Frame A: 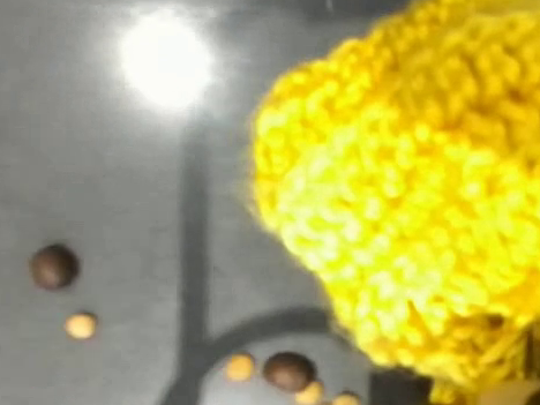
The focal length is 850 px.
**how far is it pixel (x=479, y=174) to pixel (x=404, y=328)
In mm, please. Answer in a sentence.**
It comes to 30mm.

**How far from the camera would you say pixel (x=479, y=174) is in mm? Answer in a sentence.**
I'd estimate 133mm.

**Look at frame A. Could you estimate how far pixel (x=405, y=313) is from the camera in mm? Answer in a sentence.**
The camera is 143mm from pixel (x=405, y=313).

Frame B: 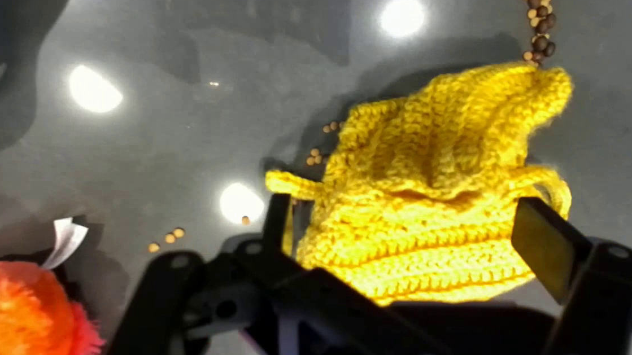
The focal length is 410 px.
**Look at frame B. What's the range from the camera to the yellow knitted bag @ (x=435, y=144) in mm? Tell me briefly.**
232mm, roughly.

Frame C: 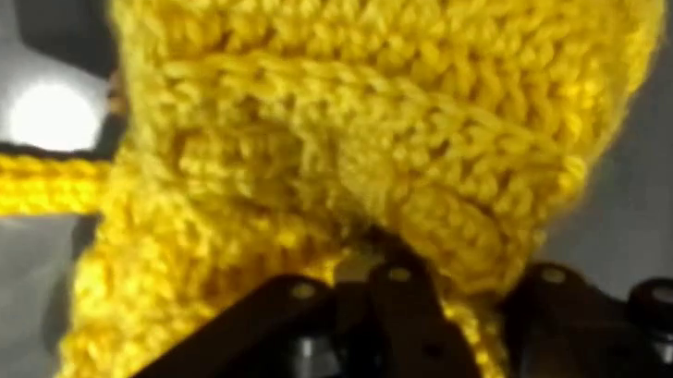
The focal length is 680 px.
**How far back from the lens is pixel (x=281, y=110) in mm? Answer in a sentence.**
I'd say 122mm.

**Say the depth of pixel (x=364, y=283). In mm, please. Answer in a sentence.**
Pixel (x=364, y=283) sits about 130mm away.

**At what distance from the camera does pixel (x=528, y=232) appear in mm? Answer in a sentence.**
I'd say 131mm.

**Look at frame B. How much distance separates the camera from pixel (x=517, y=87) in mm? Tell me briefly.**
238mm from the camera.

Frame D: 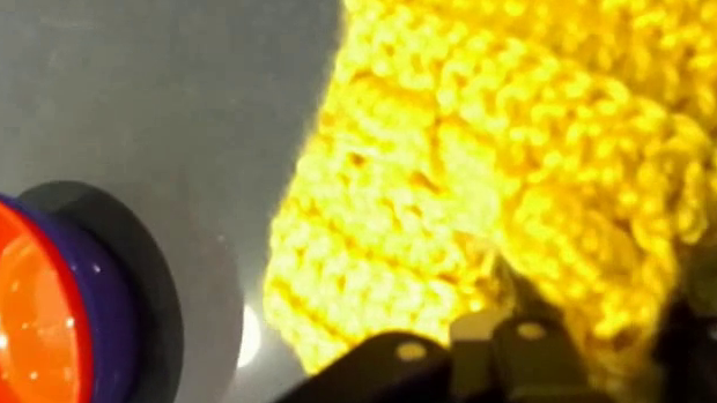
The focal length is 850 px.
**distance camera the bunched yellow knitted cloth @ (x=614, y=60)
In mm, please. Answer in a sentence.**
I'd estimate 135mm.

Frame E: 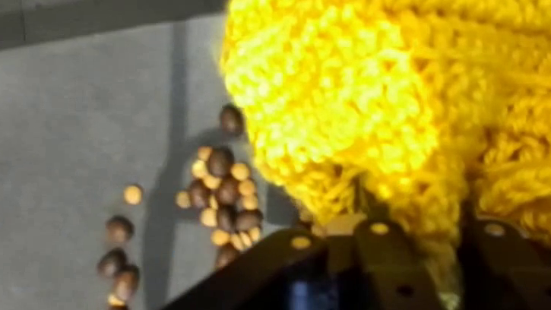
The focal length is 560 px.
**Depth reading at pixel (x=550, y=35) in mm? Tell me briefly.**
133mm, roughly.

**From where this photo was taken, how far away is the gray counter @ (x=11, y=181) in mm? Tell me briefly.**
About 212mm from the camera.

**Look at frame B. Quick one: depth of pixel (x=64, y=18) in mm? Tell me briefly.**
Approximately 223mm.

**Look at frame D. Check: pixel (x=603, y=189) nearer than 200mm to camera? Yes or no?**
yes

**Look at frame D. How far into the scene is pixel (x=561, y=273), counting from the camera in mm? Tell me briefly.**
Somewhere near 127mm.

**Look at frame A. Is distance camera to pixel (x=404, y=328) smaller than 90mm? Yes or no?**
no

